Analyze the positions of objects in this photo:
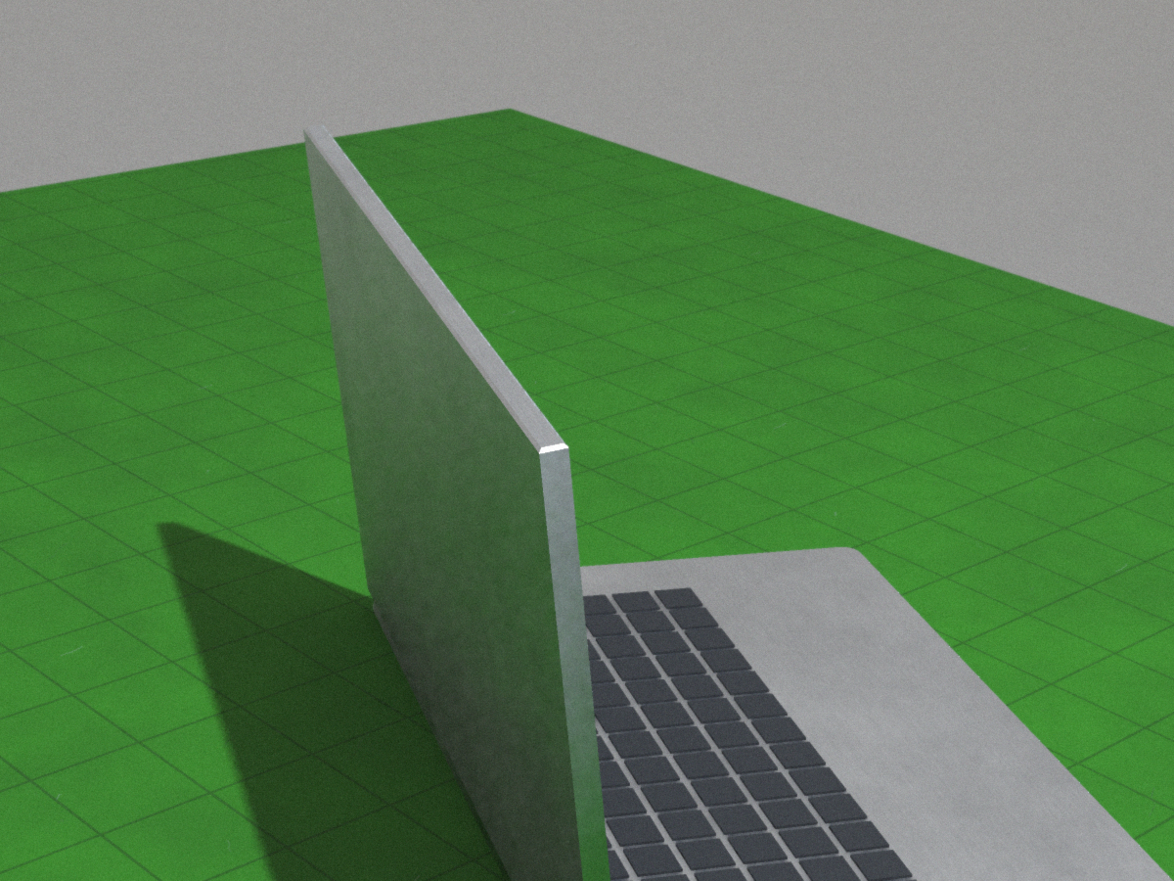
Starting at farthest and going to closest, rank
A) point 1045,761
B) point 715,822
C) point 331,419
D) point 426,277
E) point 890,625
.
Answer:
point 331,419 → point 890,625 → point 1045,761 → point 715,822 → point 426,277

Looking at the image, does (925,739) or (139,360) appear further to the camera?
(139,360)

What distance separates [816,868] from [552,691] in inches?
7.06

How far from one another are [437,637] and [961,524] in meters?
0.359

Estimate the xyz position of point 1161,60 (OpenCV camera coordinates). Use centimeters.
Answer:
(127.7, -84.5, 514.8)

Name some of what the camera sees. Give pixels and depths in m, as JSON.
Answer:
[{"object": "laptop", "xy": [689, 657], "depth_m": 0.923}]

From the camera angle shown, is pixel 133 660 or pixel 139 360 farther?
pixel 139 360

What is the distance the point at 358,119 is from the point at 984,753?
3.474 metres

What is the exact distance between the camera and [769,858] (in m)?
0.789

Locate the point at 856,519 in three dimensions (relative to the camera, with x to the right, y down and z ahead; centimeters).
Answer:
(12.7, 3.7, 109.4)

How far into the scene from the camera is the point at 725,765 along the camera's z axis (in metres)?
0.847

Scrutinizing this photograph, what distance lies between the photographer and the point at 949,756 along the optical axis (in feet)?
2.836

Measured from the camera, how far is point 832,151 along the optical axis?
422.8cm

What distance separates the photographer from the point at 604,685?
0.897 metres

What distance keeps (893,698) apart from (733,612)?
0.295 ft

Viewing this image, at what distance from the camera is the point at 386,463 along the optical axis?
85.5cm

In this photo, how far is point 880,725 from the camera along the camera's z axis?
2.896ft

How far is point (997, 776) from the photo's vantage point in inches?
33.56
